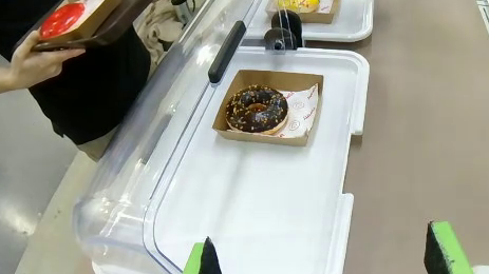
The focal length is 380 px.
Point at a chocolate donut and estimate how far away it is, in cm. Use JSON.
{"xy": [257, 109], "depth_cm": 56.1}
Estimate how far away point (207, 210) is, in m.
0.48
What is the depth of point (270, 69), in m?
0.64
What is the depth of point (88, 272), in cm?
43.2
